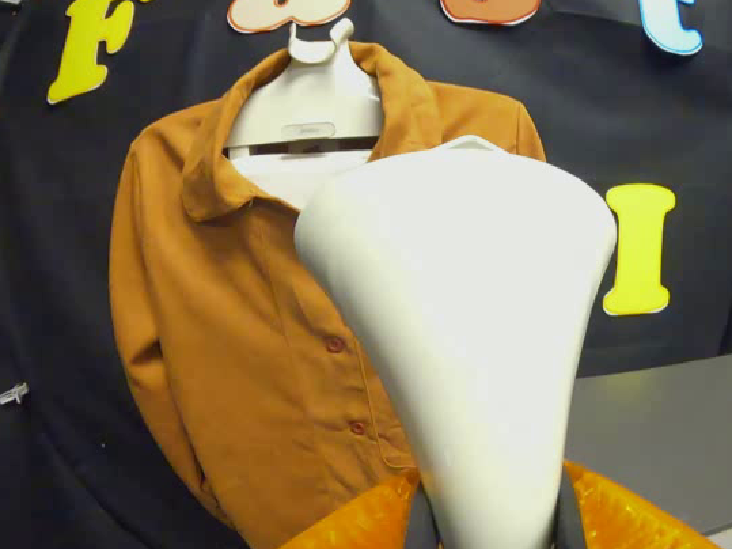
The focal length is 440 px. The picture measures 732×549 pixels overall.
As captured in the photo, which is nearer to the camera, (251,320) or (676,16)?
(251,320)

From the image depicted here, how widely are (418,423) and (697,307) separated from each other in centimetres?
110.9

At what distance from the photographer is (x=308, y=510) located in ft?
1.316

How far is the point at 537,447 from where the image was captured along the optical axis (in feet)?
0.326

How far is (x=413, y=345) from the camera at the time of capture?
0.105 meters

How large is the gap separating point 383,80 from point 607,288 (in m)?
0.750

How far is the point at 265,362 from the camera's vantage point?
1.237ft

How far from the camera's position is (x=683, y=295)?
0.868m

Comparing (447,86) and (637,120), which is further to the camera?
(637,120)

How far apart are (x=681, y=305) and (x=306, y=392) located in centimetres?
94.5

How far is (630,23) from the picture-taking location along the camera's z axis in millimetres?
693

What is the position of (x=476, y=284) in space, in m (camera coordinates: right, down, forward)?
(0.025, 0.003, 0.101)

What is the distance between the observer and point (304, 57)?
353 millimetres

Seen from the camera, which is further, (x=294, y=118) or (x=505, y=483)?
(x=294, y=118)

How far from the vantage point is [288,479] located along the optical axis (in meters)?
0.394

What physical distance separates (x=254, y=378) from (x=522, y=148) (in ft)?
1.093

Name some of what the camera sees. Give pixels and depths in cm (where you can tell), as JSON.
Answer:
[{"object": "shirt", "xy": [236, 341], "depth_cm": 37.4}, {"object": "pale hanger", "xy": [307, 105]}, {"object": "garment steamer", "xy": [469, 341], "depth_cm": 10.0}]

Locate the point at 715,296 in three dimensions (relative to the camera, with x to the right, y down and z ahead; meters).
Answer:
(0.868, 0.067, 0.872)
